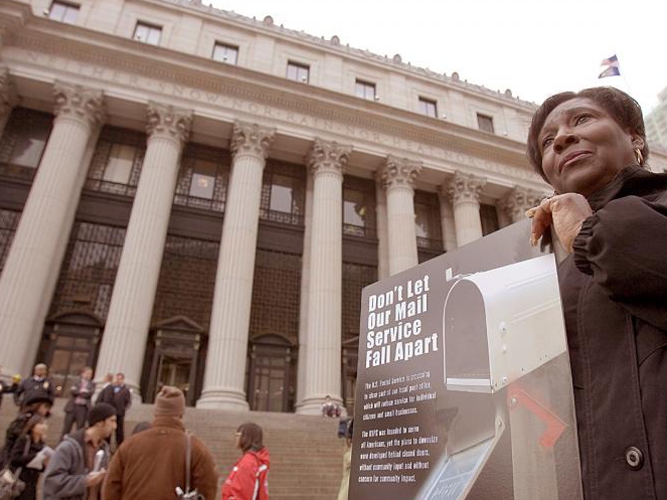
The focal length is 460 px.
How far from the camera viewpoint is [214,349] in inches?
657

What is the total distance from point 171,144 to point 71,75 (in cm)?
487

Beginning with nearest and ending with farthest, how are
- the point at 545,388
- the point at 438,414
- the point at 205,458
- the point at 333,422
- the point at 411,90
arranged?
the point at 545,388, the point at 438,414, the point at 205,458, the point at 333,422, the point at 411,90

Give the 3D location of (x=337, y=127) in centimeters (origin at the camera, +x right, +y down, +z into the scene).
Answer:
(20, -596, 2249)

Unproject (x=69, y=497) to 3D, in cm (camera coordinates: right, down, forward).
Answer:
(-274, 258, 475)

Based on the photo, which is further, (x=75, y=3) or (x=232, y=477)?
(x=75, y=3)

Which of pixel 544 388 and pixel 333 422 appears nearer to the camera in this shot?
pixel 544 388

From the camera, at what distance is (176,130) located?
1976cm

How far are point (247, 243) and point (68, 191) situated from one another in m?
6.94

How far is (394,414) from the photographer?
1835 mm

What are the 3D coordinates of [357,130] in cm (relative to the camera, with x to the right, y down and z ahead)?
(119, -588, 2273)

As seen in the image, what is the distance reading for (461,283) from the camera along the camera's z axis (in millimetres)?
1798

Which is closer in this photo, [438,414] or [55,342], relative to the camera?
[438,414]

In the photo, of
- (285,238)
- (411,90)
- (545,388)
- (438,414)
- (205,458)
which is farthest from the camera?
(411,90)

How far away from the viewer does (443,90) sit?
26.9 metres

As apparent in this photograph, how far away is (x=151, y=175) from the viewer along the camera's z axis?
18.6 meters

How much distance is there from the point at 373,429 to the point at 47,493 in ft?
15.0

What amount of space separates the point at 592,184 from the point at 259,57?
2407 centimetres

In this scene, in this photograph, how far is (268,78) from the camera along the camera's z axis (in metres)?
21.5

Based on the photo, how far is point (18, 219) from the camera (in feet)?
60.0

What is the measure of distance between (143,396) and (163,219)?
675 cm

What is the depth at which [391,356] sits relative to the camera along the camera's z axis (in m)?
1.98

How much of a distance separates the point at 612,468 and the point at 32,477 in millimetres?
6955
